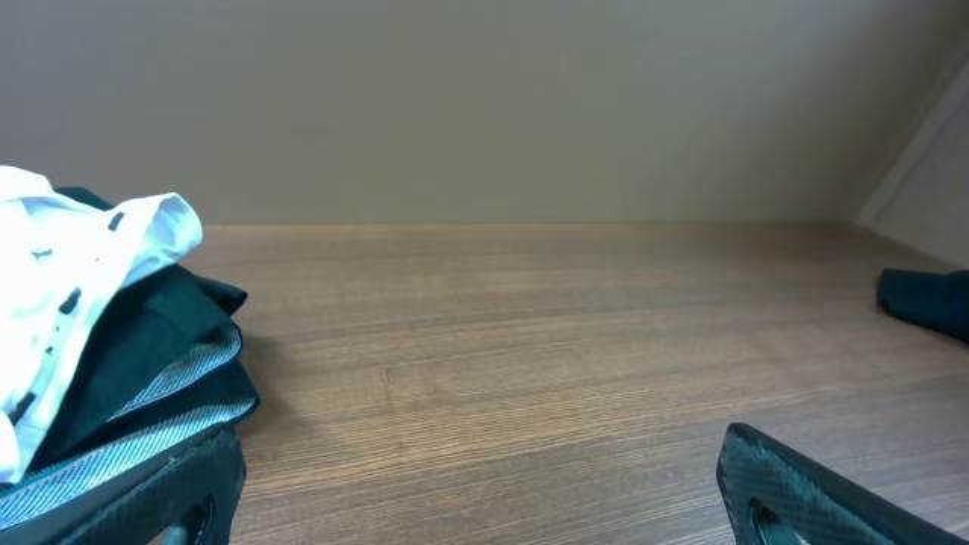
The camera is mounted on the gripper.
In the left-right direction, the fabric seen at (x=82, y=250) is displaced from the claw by twenty-one centimetres left.
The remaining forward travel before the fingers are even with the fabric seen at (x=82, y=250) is sixteen centimetres.
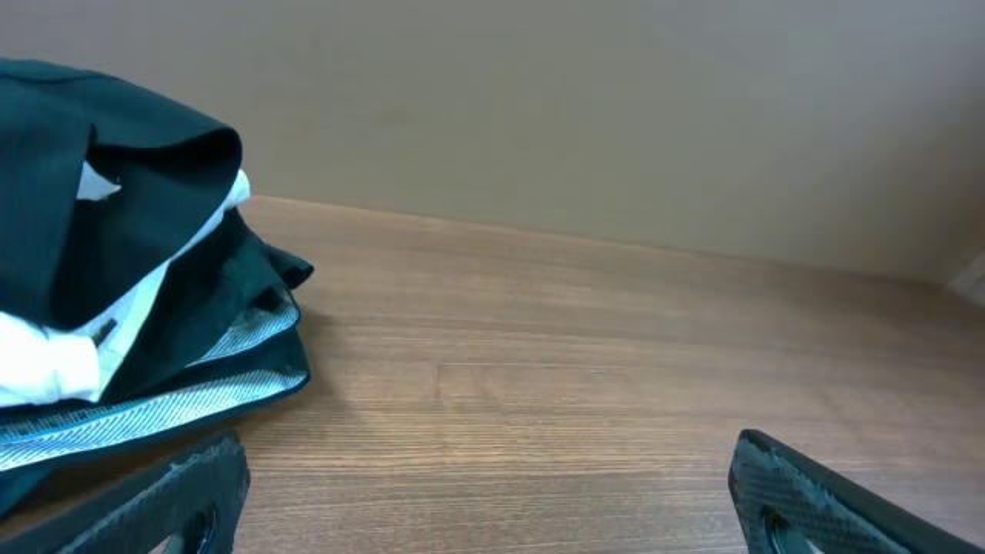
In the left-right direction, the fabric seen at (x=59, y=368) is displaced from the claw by seventeen centimetres left.
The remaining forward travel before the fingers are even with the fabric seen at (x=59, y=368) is nine centimetres.
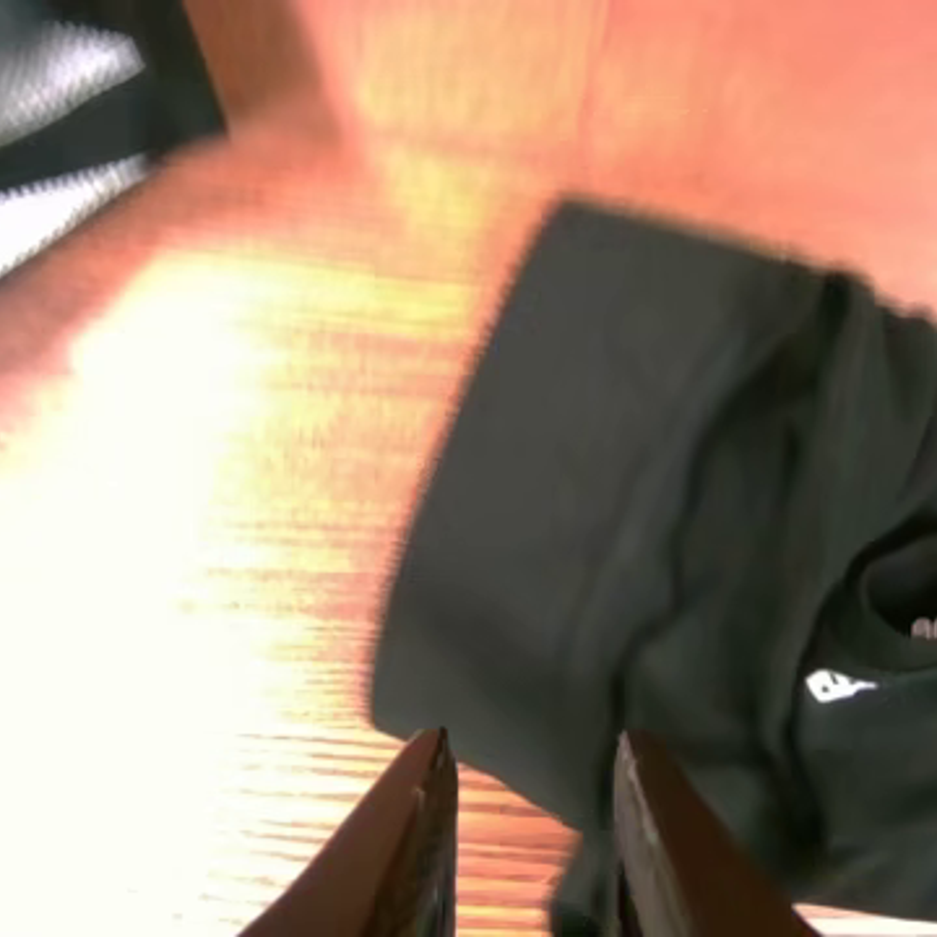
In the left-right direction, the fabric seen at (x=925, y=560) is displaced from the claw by twelve centimetres right.
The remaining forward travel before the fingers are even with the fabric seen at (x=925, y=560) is fifteen centimetres.
